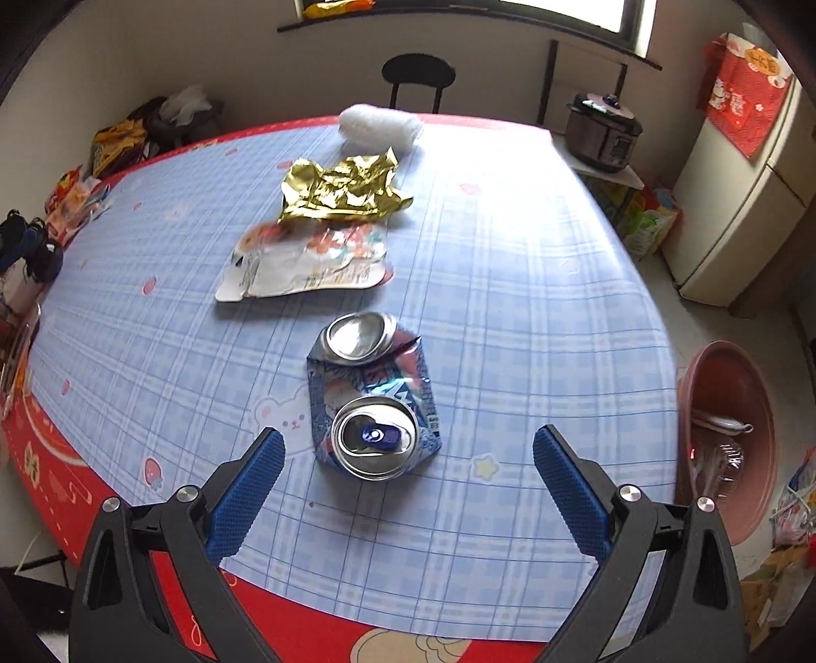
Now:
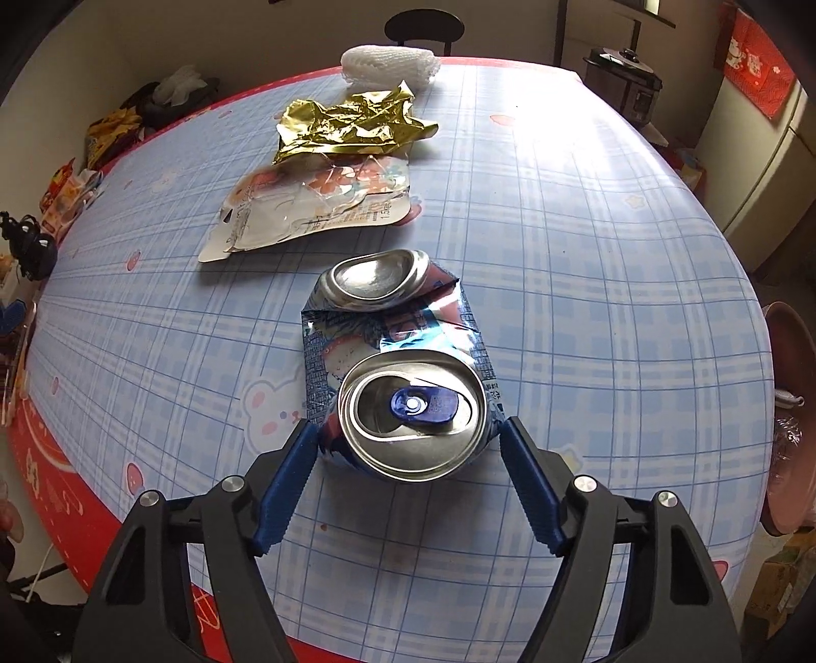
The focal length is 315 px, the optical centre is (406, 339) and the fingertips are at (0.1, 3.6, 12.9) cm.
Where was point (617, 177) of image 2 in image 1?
[560, 243]
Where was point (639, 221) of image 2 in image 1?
[569, 283]
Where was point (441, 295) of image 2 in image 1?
[404, 351]
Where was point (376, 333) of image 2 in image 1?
[357, 379]
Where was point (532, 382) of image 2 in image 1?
[463, 408]
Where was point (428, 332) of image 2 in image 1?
[392, 381]
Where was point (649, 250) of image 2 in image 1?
[573, 308]
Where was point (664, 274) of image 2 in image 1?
[582, 328]
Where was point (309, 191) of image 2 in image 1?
[307, 250]
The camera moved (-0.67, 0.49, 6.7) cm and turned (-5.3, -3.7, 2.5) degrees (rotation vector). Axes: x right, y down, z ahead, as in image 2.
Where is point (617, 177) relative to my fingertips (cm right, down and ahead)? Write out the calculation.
In image 1: (560, 243)
Lens distortion: too large to triangulate
Depth ~ 18.2 cm
Right of the camera ~ 16.8 cm
Down from the camera ~ -12.8 cm
From the fingertips = (right, down, depth) - fingertips = (16.8, -12.8, 18.2) - (0.1, 3.6, 12.9) = (16.7, -16.4, 5.3) cm
If I closed now, would that point be between the fingertips? no
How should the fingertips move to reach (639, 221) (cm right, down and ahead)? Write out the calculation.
In image 1: (569, 283)
Lens distortion: too large to triangulate
Depth ~ 16.1 cm
Right of the camera ~ 16.1 cm
Down from the camera ~ -8.1 cm
From the fingertips = (right, down, depth) - fingertips = (16.1, -8.1, 16.1) - (0.1, 3.6, 12.9) = (16.0, -11.7, 3.2) cm
If I closed now, would that point be between the fingertips? no
